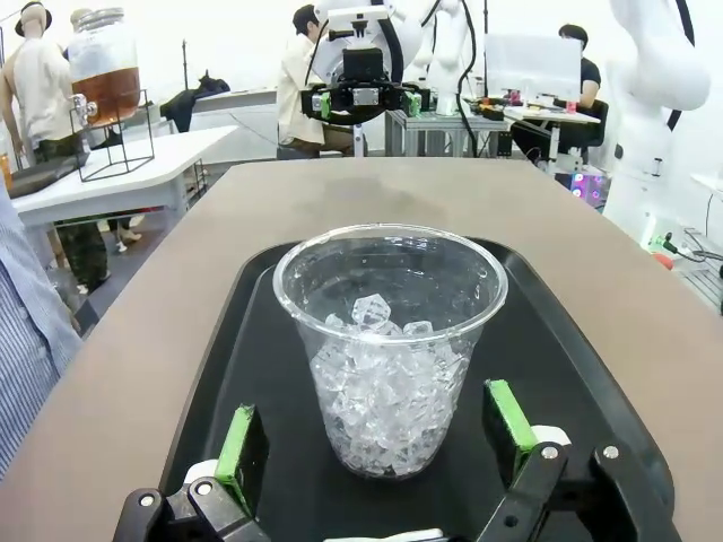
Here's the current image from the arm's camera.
The z-distance from the camera to the iced cup at (x=390, y=339) is thirteen centimetres.
The z-distance from the camera to point (x=376, y=343) is thirteen centimetres.
The z-distance from the camera to point (x=449, y=99) is two hundred fourteen centimetres.
